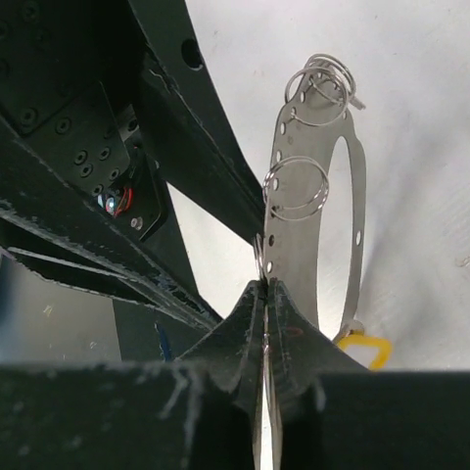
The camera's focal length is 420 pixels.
Question for the scene: gripper goes 1 cm ahead in its facing direction — is the yellow tag at [365, 347] still beyond it? Write 1 for yes and 0 for no.
1
How far do I need to slide sideways to line up with the yellow tag at [365, 347] (centimetres)? Leave out the unit. Positive means left.
-5.6
